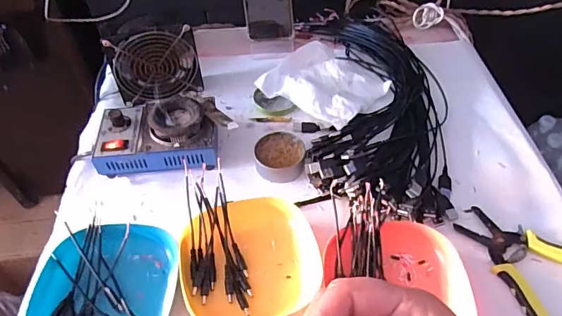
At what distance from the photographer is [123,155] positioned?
529 millimetres

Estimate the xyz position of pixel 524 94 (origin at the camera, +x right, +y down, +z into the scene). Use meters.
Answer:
(0.528, -0.137, 0.935)

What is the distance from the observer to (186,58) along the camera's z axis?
62.1cm

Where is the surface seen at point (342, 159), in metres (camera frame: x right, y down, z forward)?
(0.075, 0.001, 0.526)

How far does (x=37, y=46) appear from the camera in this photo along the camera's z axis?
0.772 metres

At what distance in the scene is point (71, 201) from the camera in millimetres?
531

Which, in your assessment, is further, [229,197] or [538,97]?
[538,97]

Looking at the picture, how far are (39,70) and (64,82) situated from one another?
50mm

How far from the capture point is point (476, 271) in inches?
17.80

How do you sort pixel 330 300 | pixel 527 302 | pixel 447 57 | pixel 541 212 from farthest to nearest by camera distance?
pixel 447 57, pixel 541 212, pixel 527 302, pixel 330 300

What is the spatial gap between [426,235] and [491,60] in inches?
23.91

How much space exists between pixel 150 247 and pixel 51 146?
0.534m

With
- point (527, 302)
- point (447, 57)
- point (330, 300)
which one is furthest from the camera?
point (447, 57)

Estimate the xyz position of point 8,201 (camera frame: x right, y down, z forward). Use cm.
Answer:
(-74.3, 11.9, 117.6)

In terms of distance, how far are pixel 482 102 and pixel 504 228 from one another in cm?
21.3

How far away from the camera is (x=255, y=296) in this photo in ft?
1.435

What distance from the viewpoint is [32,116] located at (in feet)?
2.714

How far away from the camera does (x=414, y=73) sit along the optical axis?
636 millimetres

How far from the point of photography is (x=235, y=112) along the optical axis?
62.4 centimetres

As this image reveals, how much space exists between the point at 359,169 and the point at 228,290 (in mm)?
198

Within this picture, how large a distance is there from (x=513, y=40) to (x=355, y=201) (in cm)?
62.8

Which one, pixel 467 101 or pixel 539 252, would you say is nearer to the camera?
pixel 539 252
